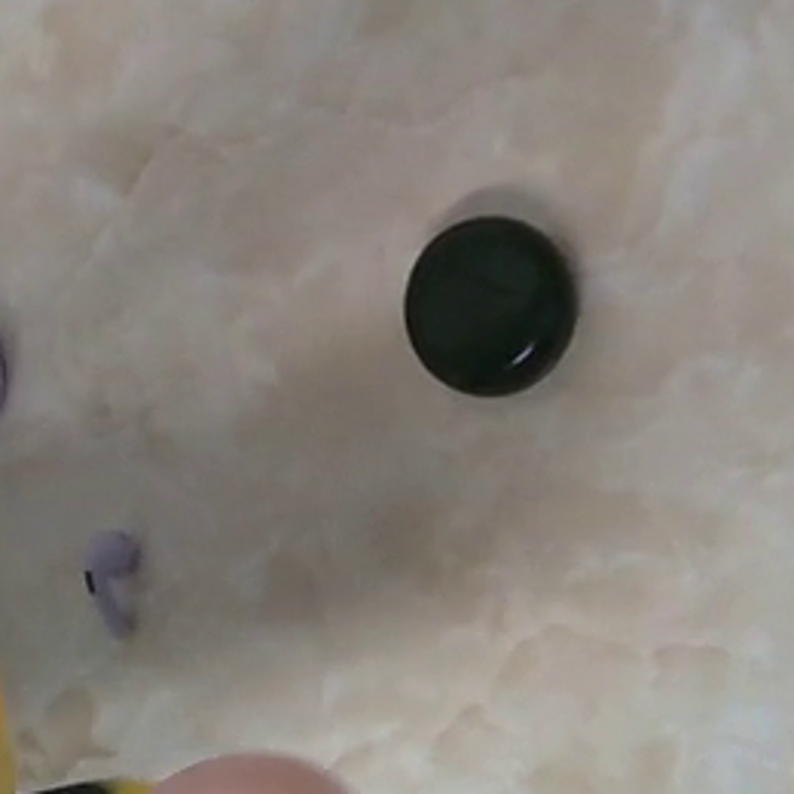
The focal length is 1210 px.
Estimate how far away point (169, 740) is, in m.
0.379
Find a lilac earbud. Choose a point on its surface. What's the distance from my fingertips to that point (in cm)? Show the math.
Where the fingertips would meet: pixel (405, 723), depth ≈ 9.3 cm
Lilac earbud: pixel (114, 548), depth ≈ 39.2 cm
Ahead = object depth − fingertip depth = 39.2 − 9.3 = 29.9 cm
Right of the fingertips ≈ -9.3 cm
Down from the fingertips ≈ 5.6 cm
Total distance = √(ahead² + right² + down²) = √(29.9² + (-9.3)² + 5.6²) = 31.8 cm
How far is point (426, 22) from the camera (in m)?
0.364
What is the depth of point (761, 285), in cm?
30.5
